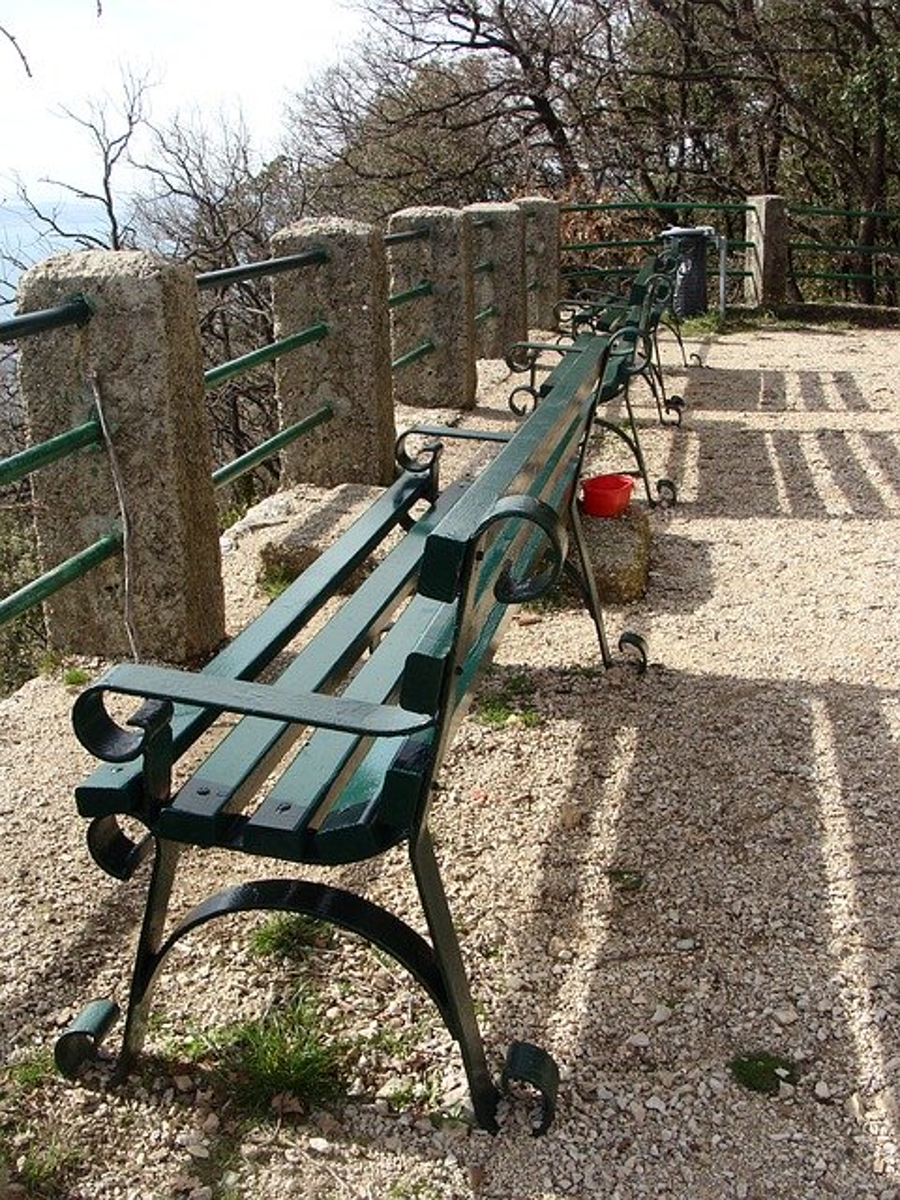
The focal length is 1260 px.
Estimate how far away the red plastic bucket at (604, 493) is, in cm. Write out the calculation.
Edge pixels: (581, 495), (632, 495)
True size ≈ 19.3 cm
Size in the image = 632 - 581 = 51 px
Distance from the camera = focal length · true size / size in the image = 1260 · 19.3 / 51 = 476.8 cm
